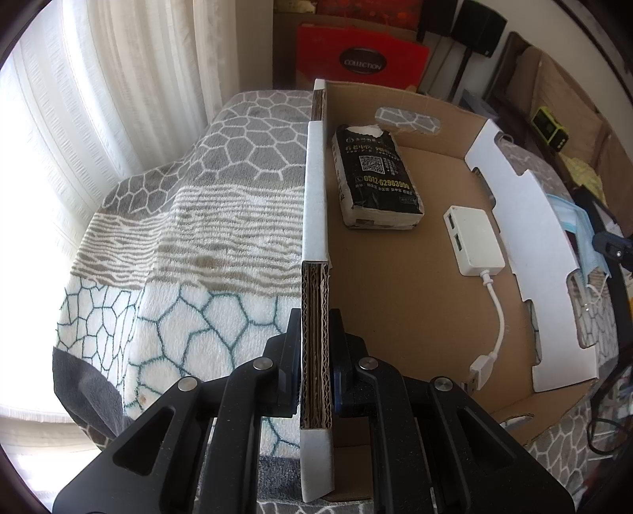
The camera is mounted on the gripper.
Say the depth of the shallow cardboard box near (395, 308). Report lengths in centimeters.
13.8
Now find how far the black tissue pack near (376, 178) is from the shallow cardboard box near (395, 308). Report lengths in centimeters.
8.5
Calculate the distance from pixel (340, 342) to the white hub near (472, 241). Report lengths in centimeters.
13.0
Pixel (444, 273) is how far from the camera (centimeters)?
15.1
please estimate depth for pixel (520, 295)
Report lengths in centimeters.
14.4
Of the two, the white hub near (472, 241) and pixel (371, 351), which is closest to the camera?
pixel (371, 351)
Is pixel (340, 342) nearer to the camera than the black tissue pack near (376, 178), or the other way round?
pixel (340, 342)
